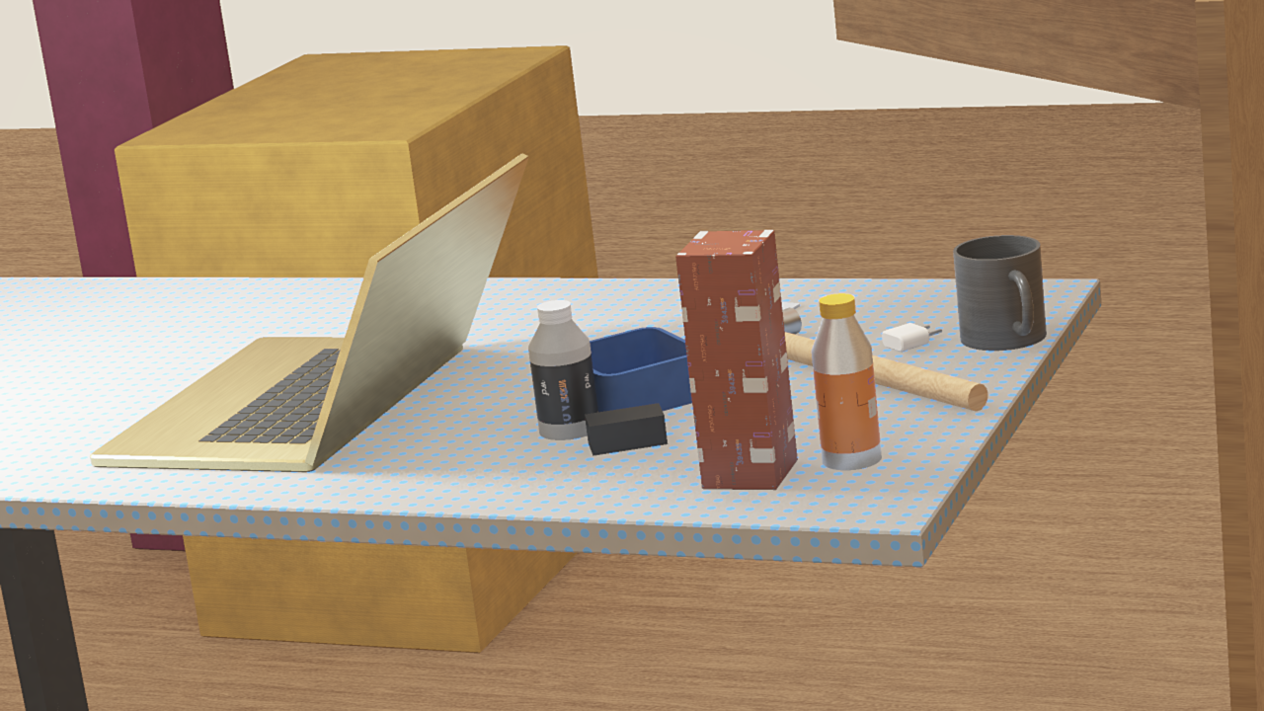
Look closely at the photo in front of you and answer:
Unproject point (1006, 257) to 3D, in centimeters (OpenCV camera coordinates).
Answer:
(35.6, -9.3, 259.4)

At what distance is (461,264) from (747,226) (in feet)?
11.736

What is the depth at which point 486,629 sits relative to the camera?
13.361ft

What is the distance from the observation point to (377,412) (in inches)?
100.59

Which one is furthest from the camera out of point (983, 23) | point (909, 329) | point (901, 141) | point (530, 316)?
point (983, 23)

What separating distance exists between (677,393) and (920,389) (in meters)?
0.225

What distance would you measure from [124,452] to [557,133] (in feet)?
6.114

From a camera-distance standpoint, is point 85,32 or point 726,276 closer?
point 726,276

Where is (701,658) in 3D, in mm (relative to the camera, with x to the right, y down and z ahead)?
(101, 439, 3955)

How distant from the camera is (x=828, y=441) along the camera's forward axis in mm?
2294

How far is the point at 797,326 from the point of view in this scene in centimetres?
264.9

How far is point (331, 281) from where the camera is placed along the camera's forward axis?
3033 millimetres

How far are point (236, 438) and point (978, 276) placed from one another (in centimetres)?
70.2

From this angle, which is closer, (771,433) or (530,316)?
(771,433)

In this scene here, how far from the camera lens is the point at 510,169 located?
260.5 centimetres

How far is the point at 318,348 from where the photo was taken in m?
2.759

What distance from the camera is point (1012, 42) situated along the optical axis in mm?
7256
